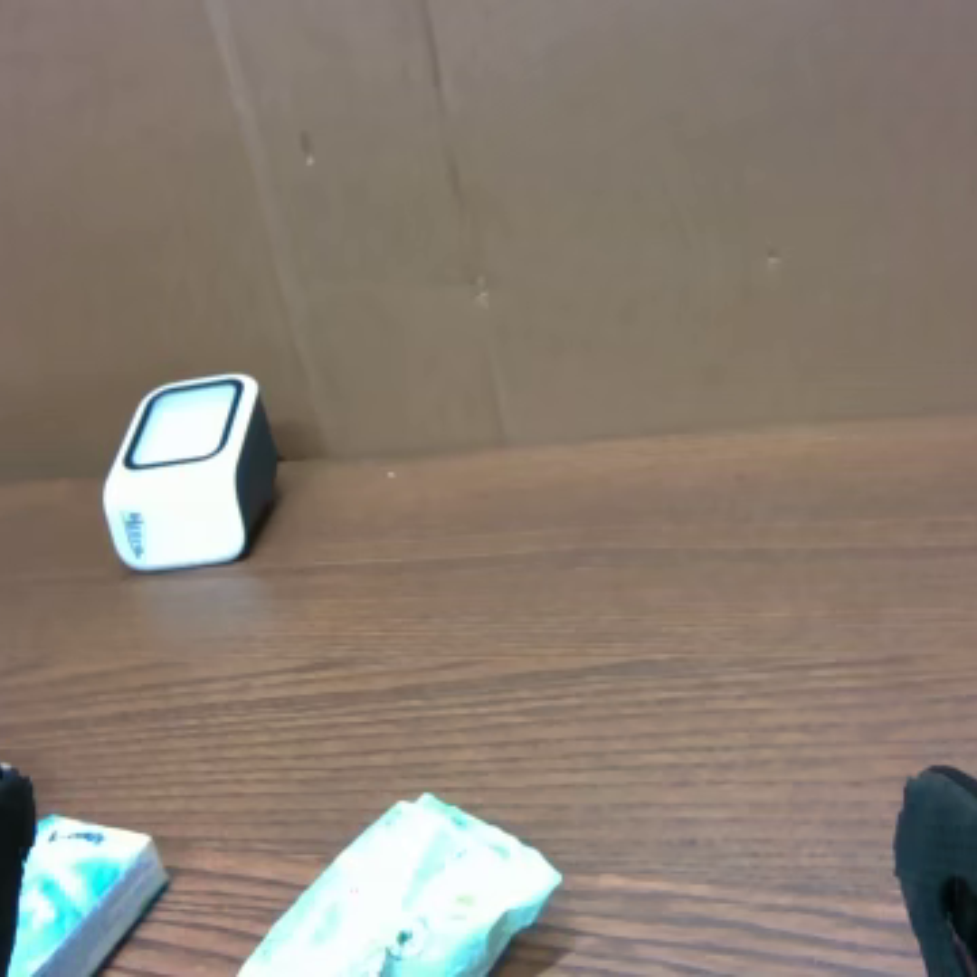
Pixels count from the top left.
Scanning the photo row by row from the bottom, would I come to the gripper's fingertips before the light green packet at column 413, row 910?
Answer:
No.
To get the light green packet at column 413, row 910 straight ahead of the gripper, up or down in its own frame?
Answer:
Down.
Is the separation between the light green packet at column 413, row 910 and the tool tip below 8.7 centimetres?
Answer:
No.
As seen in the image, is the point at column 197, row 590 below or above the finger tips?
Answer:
Above.
